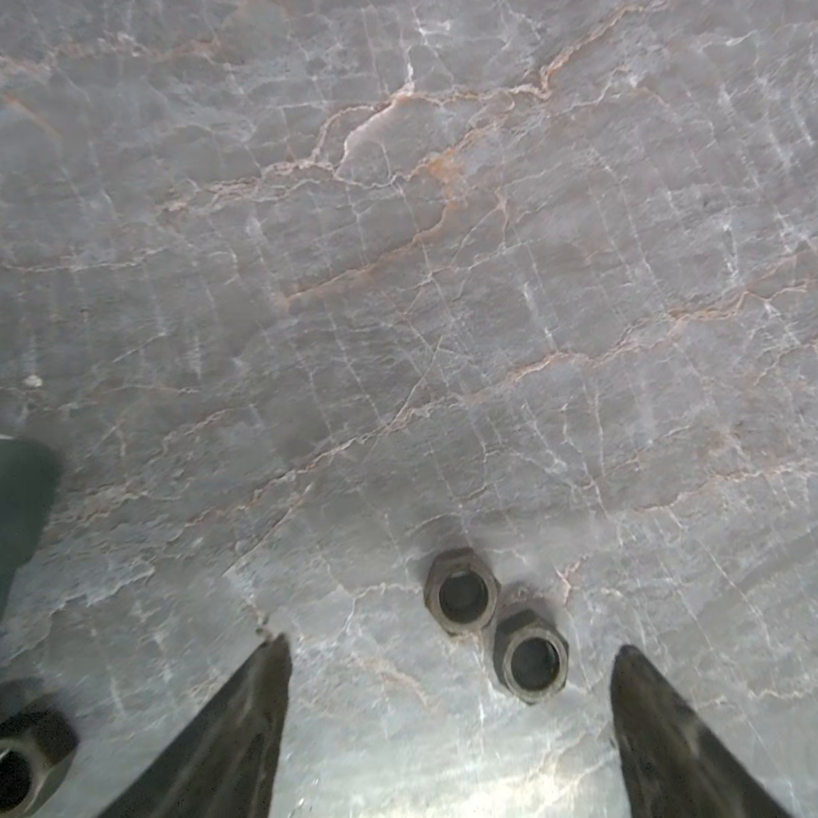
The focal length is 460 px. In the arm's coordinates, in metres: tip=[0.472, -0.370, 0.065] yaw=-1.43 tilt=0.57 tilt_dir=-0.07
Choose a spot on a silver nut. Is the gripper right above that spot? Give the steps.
Silver nut: at (19, 765)
Spot straight below the gripper: (427, 602)
Error right in the image ≈ -0.109 m
Error up in the image ≈ -0.036 m
Image right, in the arm's axes = (cos(yaw), sin(yaw)) = (cos(-1.43), sin(-1.43)) = (0.140, -0.990)
Image up, in the arm's axes = (-sin(yaw), cos(yaw)) = (0.990, 0.140)
Move = error right × image right + error up × image up = -0.109 × (0.140, -0.990) + (-0.036) × (0.990, 0.140) = (-0.051, 0.103) m
Goal = tip + move = (0.472, -0.370) + (-0.051, 0.103) = (0.421, -0.267) m
Length of the move = √((-0.051)² + 0.103²) = 0.115 m
Lined up (within 0.02 m)? 0.115 ≥ 0.02, so no
